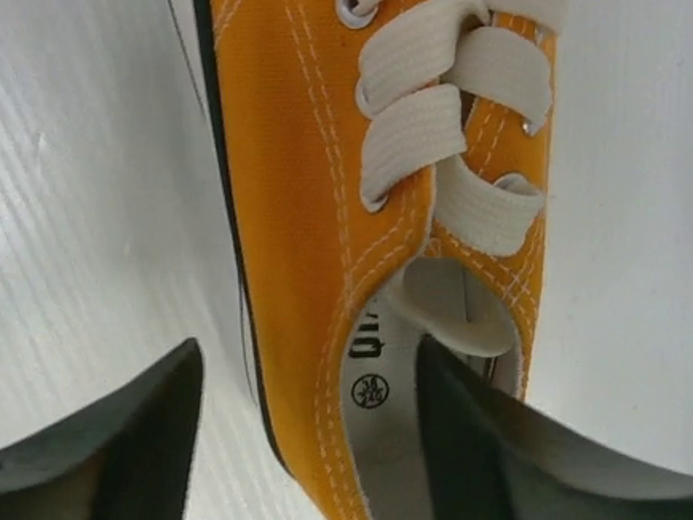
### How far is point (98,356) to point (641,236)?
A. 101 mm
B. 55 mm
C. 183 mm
C

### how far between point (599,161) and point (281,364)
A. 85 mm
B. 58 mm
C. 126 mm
C

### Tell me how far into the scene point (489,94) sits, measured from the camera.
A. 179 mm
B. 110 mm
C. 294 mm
B

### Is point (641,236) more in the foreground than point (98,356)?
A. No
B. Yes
A

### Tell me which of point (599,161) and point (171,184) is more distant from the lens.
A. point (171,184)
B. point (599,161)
B

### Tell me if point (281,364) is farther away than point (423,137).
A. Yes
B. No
A

